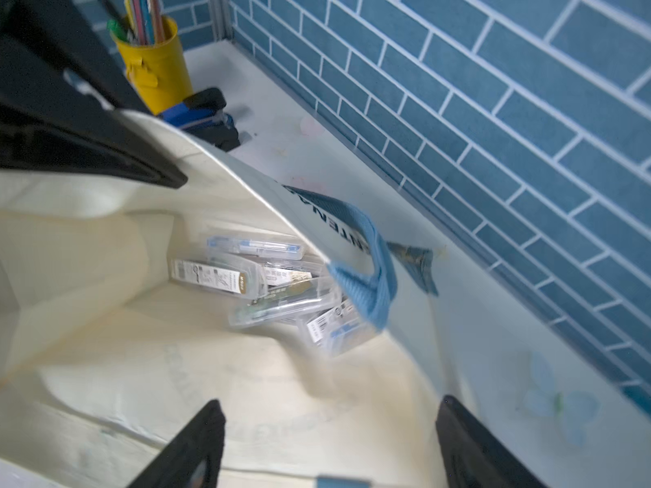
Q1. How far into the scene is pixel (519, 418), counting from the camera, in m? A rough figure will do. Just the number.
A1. 0.37

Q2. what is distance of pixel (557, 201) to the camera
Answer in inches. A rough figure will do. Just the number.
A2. 15

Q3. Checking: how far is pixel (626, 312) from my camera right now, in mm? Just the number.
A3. 374

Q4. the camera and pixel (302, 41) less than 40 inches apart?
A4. yes

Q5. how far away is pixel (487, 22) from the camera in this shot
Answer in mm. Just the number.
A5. 343

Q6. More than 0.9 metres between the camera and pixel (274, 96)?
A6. no

